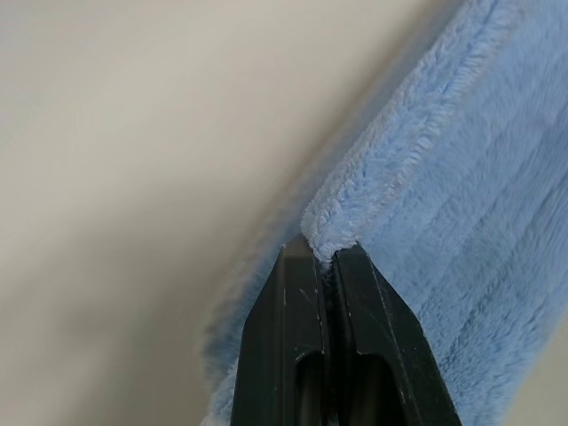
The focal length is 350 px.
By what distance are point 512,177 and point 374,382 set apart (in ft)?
0.28

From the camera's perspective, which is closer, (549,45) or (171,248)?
(549,45)

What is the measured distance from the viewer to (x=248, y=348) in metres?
0.06

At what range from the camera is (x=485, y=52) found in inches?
3.88

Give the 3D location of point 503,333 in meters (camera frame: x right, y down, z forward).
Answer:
(0.060, 0.033, 0.095)

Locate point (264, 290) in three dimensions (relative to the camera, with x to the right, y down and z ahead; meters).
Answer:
(-0.004, 0.016, 0.072)

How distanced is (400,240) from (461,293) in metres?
0.02

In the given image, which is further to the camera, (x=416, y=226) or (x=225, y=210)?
(x=225, y=210)

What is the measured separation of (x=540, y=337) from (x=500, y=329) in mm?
11

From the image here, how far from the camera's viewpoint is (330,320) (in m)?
0.07

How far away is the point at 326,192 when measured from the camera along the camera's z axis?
8.5 cm

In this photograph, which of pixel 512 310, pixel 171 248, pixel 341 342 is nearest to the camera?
pixel 341 342

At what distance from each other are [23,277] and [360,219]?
0.15m

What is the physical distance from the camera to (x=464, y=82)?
0.10 m

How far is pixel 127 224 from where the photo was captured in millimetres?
154

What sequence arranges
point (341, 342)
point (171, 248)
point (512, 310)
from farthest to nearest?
point (171, 248) → point (512, 310) → point (341, 342)

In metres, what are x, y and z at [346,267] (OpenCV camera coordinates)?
(0.013, 0.011, 0.074)

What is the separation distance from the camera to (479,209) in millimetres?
107

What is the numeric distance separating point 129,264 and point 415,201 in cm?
11.5

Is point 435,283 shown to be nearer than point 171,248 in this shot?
Yes

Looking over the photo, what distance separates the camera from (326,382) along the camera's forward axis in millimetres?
62

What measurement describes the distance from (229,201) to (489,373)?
0.11m

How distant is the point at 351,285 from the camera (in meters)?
0.07
